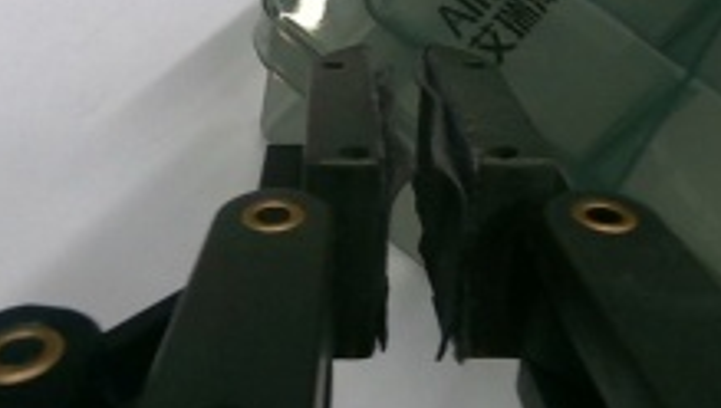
Check whether the distance from the camera to point (146, 18) is below 36 cm. yes
Quick one: depth of point (455, 176)? In cm, please. Roughly is fine. 9 cm
How far away from the viewer does point (199, 185) sit? In cm, please. Roughly is fine. 15 cm
how far behind point (495, 199), depth-wise, is point (77, 87)? In cm, please. Roughly is fine. 7 cm
What's the range from the camera to point (34, 80)? In cm, please. Roughly is fine. 15 cm
Camera-to-point (238, 189) range? In cm, please. Roughly is fine. 15 cm
